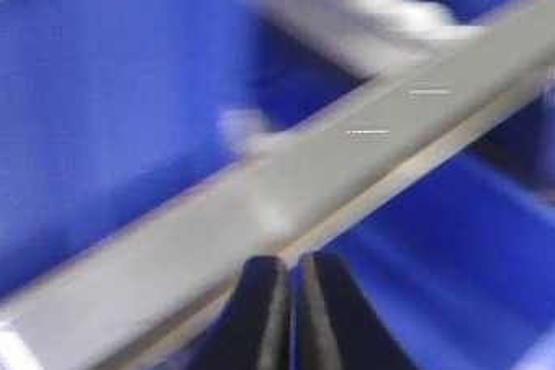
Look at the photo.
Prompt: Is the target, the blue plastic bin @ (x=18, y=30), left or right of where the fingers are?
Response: Left

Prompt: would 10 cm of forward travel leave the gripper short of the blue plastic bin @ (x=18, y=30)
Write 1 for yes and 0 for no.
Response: 1

